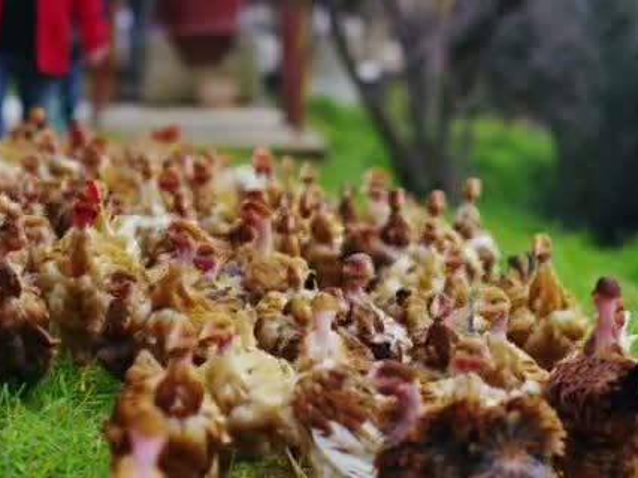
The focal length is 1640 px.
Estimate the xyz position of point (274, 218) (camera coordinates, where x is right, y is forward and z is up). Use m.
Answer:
(-0.18, 6.55, 0.08)

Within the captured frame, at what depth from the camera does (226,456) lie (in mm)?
4833

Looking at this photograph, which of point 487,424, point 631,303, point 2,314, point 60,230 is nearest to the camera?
point 487,424

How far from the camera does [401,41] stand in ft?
45.2

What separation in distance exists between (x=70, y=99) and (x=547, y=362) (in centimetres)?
621

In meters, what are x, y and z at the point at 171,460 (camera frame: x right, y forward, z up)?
(-0.40, 4.41, -0.60)

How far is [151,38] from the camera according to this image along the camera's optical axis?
17.1 metres

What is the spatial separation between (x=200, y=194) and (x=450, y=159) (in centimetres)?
745

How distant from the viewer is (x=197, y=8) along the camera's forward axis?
652 inches

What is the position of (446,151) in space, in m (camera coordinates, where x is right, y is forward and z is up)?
(1.11, 14.35, 0.76)

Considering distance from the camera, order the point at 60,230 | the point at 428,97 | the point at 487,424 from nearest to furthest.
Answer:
the point at 487,424
the point at 60,230
the point at 428,97

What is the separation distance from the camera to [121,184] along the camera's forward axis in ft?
24.9

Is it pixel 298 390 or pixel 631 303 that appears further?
pixel 631 303

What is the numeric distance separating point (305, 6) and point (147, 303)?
41.6ft

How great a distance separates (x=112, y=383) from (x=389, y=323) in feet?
3.23

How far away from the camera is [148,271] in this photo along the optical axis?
19.8 ft

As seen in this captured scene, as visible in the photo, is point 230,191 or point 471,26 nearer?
point 230,191

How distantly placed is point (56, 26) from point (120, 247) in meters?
4.42

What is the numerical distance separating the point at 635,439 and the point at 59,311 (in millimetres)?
2083

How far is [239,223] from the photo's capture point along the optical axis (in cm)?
652

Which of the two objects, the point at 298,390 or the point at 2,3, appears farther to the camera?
the point at 2,3

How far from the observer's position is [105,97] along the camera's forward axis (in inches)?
642

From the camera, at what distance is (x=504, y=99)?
1916 centimetres
